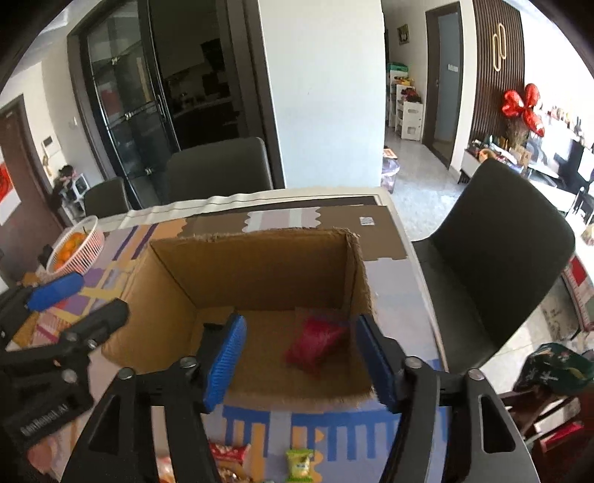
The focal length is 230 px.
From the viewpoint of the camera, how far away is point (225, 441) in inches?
7.90

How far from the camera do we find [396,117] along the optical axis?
2.89 m

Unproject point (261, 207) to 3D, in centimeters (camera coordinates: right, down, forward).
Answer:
(-9.1, -11.3, 52.6)

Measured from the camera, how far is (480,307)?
48.3cm

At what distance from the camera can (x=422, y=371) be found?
0.07m

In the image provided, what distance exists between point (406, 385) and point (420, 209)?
1903mm

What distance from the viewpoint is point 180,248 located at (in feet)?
0.76

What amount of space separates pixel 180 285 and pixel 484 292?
27.18 inches

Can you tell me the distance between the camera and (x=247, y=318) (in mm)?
314

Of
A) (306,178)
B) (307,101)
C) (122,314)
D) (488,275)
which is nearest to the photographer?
(122,314)

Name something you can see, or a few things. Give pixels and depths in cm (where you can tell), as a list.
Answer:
- flat cardboard sheet (297, 223)
- open cardboard box (260, 256): 23.7 cm
- pink-red pack (316, 344): 24.8 cm

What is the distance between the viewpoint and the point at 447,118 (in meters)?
2.18

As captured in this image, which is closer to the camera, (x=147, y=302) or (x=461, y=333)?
(x=147, y=302)

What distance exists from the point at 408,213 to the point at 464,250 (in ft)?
4.00

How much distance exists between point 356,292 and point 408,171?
241.9 cm

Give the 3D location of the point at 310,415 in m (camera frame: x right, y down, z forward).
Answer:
(0.012, 0.189, 0.223)

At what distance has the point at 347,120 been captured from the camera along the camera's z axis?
3.515ft

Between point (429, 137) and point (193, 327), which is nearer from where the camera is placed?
point (193, 327)
